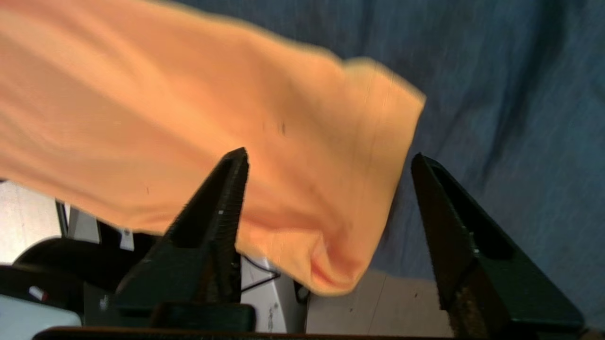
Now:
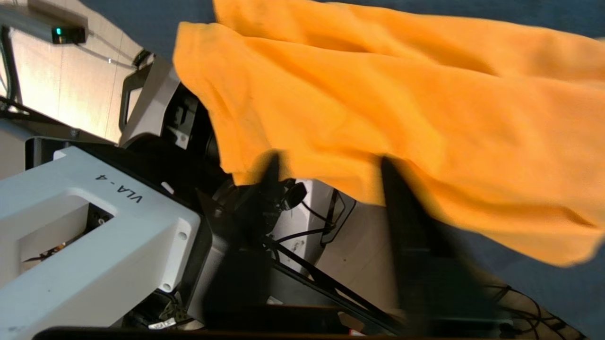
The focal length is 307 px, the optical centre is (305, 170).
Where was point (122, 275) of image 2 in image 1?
out of view
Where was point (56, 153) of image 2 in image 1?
out of view
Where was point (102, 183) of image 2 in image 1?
out of view
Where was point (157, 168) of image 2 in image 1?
[40, 274]
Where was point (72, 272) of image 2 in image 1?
out of view
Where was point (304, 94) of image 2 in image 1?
out of view
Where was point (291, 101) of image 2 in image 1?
out of view
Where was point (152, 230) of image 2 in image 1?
out of view
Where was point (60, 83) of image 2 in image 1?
[23, 220]
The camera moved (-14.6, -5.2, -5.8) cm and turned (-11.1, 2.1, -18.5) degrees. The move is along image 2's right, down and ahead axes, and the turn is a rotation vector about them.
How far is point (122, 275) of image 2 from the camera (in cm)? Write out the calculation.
In image 1: out of view, so can't triangulate
Estimated depth ≈ 30.2 cm
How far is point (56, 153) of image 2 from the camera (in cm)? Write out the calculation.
In image 1: out of view, so can't triangulate
Estimated depth ≈ 37.6 cm
